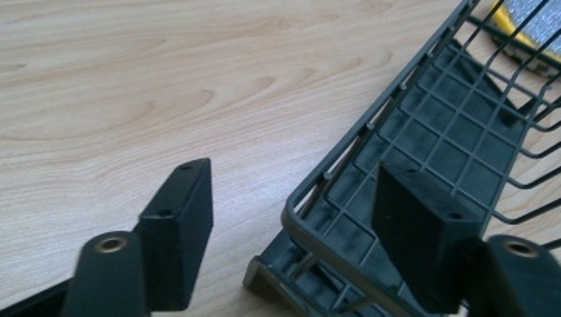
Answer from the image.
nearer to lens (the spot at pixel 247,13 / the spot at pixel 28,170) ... The spot at pixel 28,170.
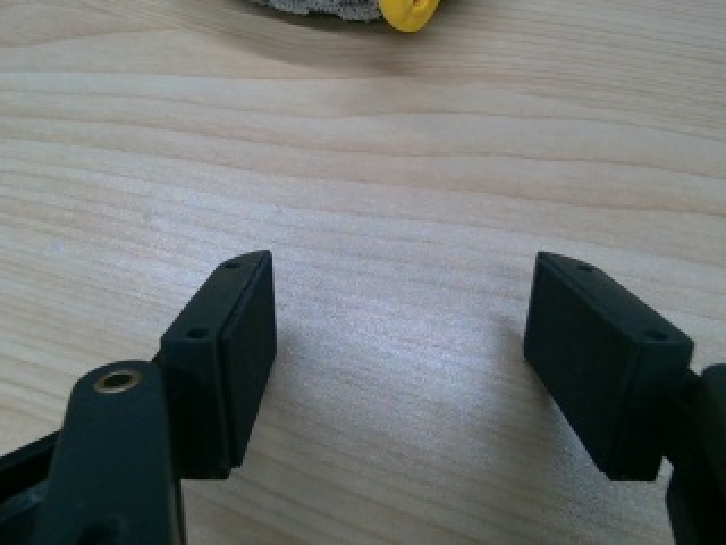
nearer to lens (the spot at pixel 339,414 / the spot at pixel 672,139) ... The spot at pixel 339,414.
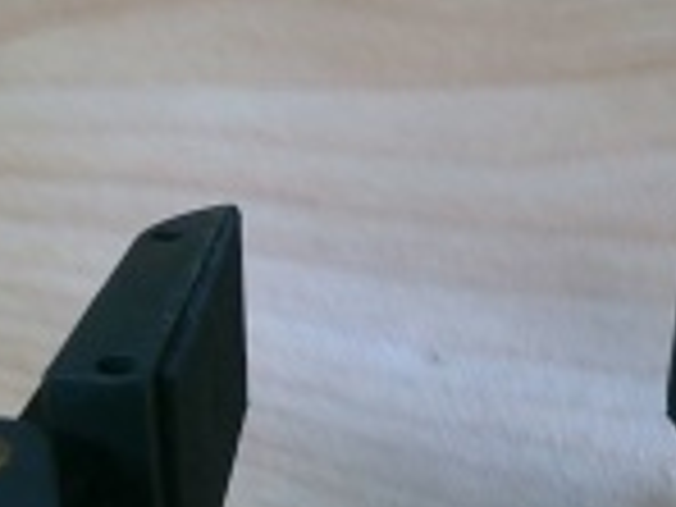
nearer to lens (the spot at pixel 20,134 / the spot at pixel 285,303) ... The spot at pixel 285,303.
